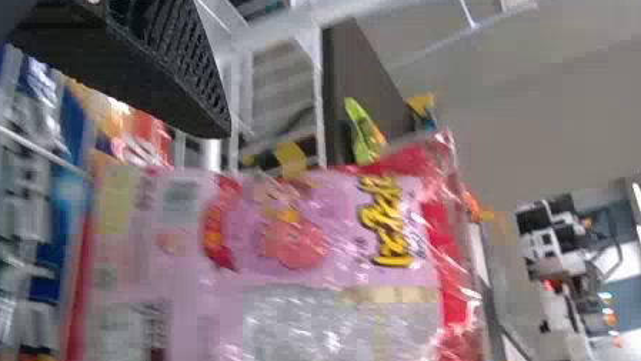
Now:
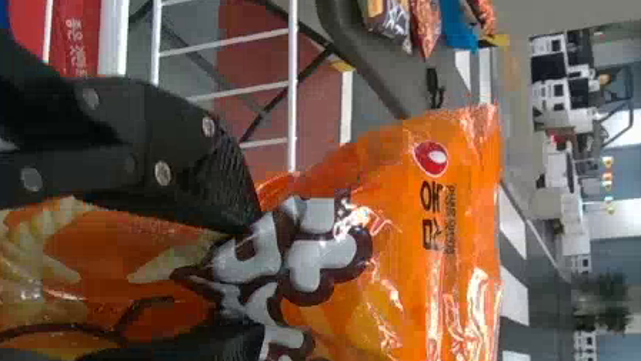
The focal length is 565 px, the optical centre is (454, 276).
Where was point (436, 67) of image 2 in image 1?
hidden
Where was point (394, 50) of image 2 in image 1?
hidden
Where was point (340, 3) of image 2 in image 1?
hidden
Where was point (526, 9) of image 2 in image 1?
[504, 187]
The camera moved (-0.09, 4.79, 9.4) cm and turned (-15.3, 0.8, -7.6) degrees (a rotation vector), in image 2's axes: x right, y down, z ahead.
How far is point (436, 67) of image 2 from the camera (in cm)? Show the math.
Same point in image 1: hidden, so can't triangulate
Depth ≈ 140.0 cm
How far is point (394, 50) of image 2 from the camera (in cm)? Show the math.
Same point in image 1: hidden, so can't triangulate
Depth ≈ 114.4 cm
